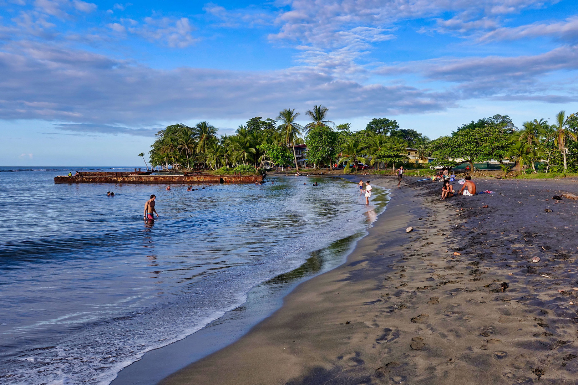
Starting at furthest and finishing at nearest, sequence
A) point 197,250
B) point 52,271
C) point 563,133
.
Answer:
point 563,133, point 197,250, point 52,271

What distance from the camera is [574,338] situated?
3641 millimetres

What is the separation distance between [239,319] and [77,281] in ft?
17.8

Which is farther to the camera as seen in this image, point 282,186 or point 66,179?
point 66,179

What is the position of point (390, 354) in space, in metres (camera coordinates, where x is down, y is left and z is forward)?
(1.88, -1.18, 3.79)

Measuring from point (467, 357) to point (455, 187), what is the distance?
24463 millimetres

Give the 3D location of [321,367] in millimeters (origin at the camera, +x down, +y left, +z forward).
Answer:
(1992, -371, 3719)

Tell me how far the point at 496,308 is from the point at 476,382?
5.60 feet

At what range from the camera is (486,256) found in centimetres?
700

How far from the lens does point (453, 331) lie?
412 centimetres

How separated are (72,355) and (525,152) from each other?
151ft

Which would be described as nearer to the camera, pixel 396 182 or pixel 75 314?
pixel 75 314

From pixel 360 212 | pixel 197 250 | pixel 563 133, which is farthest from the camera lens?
pixel 563 133

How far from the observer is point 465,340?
3.91 m

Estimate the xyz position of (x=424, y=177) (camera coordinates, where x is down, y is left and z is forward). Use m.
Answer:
(-1.99, -18.14, 43.97)

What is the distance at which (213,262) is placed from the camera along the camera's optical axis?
10.0 metres

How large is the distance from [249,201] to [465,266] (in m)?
24.7

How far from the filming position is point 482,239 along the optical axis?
27.5 feet

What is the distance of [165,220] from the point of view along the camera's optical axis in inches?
749

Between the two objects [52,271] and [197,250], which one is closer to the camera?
[52,271]

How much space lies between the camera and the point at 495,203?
13844 millimetres

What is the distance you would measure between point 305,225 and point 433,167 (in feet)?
147

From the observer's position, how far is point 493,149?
1572 inches
